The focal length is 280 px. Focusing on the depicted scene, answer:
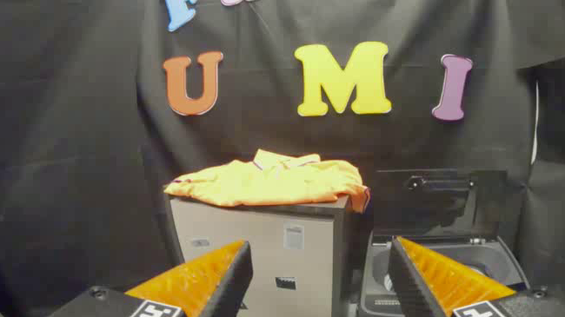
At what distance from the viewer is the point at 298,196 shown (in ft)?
1.556

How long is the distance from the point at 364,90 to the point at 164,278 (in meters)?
1.014

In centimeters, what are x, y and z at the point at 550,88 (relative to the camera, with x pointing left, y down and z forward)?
(-95.6, -27.0, 62.1)

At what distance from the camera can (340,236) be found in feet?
1.515

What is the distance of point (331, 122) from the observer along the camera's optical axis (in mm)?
1051

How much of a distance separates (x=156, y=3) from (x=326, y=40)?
2.943 feet

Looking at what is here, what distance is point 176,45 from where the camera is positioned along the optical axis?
1126 mm

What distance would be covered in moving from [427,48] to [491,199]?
697 millimetres

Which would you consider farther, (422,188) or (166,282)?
(422,188)

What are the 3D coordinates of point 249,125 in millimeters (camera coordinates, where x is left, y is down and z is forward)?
(139, -152, 1136)

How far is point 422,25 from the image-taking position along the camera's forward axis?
868mm

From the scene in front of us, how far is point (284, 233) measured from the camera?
488 mm

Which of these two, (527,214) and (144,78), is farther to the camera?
(144,78)

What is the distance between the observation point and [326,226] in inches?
18.17

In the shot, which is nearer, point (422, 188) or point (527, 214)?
point (422, 188)

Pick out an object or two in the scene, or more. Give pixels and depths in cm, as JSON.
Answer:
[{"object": "yellow garment", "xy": [269, 181], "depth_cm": 56.7}, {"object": "grey cabinet", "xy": [266, 287], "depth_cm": 55.0}]

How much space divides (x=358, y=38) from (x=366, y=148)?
0.492m

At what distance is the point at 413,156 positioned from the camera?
0.996 metres
